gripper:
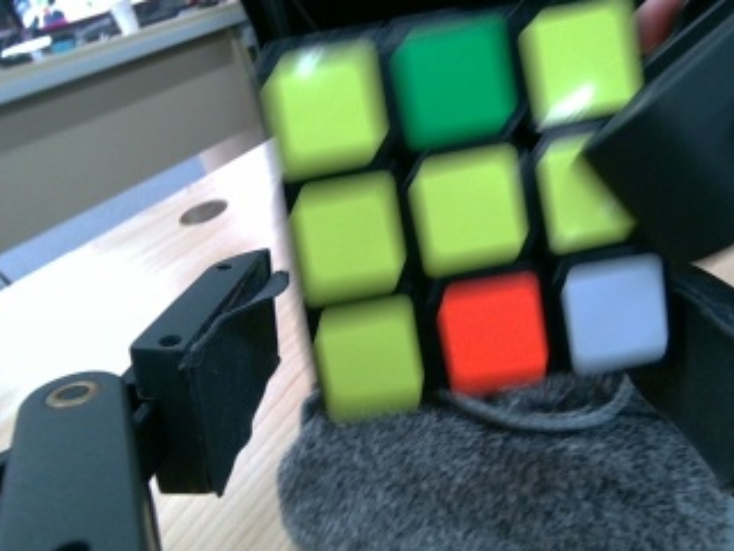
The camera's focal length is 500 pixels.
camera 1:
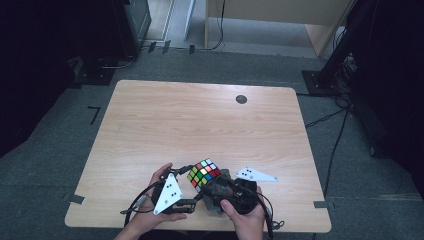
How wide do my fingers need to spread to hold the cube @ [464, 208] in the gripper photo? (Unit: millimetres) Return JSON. {"value_mm": 14}
